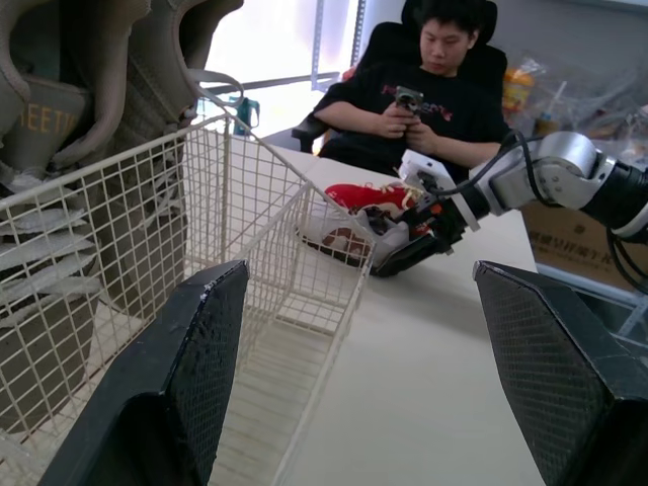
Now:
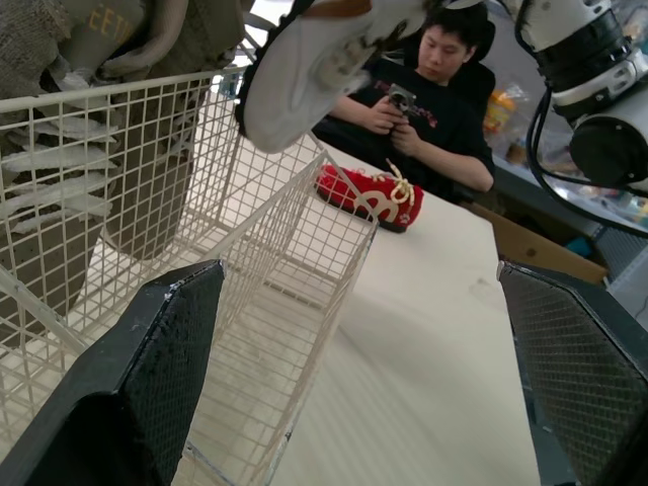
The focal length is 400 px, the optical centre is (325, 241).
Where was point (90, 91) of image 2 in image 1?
[43, 187]
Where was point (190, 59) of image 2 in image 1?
[150, 126]
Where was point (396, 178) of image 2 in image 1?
[406, 186]
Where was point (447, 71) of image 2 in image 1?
[452, 62]
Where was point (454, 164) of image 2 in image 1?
[475, 154]
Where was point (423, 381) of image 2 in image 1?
[455, 399]
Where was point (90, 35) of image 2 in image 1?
[31, 136]
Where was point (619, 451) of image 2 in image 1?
on the gripper
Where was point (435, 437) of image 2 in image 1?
[472, 462]
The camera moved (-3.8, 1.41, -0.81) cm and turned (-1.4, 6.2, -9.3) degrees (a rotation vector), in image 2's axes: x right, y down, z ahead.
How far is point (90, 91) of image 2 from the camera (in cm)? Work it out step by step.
Match in image 1: (43, 187)
Lens distortion: small
Without the rotation = (43, 187) rotated by (1.4, -6.2, 9.3) degrees = (-14, 119)
Disparity in x = -14 - 90 = -104 px
Pixels from centre = -14 - 325 = -339 px
Depth = (focal length · move right - pixels from centre · move ahead) / disparity = (400 · (-3.8) - (-339) · (-0.81)) / (-104) = (-1520 - 274.59) / (-104) = -1794.59 / (-104) = 17.3 cm
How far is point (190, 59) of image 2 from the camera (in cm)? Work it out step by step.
Match in image 1: (150, 126)
Lens distortion: small
Without the rotation = (150, 126) rotated by (1.4, -6.2, 9.3) degrees = (118, 77)
Disparity in x = 118 - 190 = -72 px
Pixels from centre = 118 - 325 = -207 px
Depth = (focal length · move right - pixels from centre · move ahead) / disparity = (400 · (-3.8) - (-207) · (-0.81)) / (-72) = (-1520 - 167.67) / (-72) = -1687.67 / (-72) = 23.4 cm
